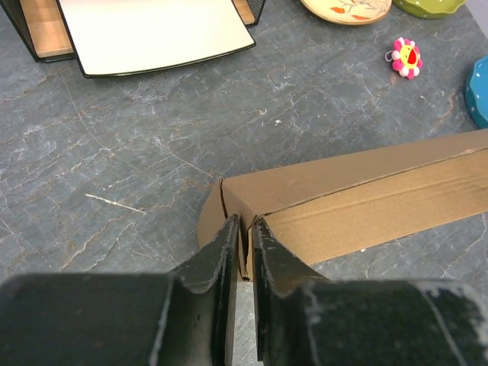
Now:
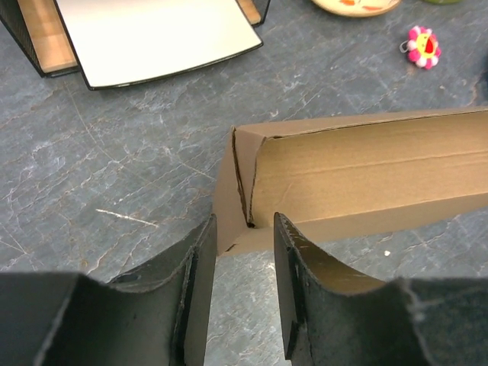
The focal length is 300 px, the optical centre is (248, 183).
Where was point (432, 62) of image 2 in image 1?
[414, 72]
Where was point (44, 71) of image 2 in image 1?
[39, 56]
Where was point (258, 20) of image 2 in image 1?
[252, 21]
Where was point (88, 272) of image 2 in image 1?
[75, 255]
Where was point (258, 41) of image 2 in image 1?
[251, 41]
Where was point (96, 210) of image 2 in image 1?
[85, 194]
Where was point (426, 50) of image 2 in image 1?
[409, 61]
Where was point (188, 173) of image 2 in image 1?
[177, 164]
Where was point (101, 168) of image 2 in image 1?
[92, 155]
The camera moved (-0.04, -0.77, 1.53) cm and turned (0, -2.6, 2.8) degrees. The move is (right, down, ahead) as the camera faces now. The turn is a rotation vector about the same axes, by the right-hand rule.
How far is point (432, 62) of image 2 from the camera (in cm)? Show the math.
Same point in image 1: (414, 72)
Lens distortion: small
Without the rotation = (414, 72) rotated by (0, 2.6, -2.8) degrees = (426, 61)
Parallax in x = 426 - 432 = -6 px, too small to triangulate
Depth ≈ 46.1 cm
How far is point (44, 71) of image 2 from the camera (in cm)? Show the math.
Same point in image 1: (39, 56)
Lens distortion: small
Without the rotation = (39, 56) rotated by (0, 2.6, -2.8) degrees = (53, 70)
Parallax in x = 53 - 44 = 9 px, too small to triangulate
Depth ≈ 33.9 cm
